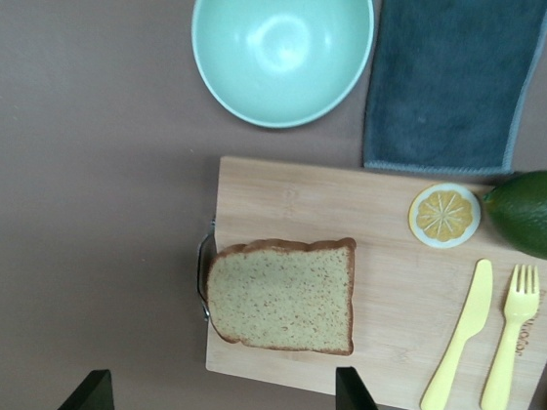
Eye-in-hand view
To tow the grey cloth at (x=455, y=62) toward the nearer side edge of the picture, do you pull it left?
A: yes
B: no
B: no
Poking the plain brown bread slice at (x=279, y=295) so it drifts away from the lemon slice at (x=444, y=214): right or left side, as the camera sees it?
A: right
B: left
A: right
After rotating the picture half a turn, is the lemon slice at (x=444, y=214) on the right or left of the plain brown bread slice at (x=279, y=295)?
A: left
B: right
A: left
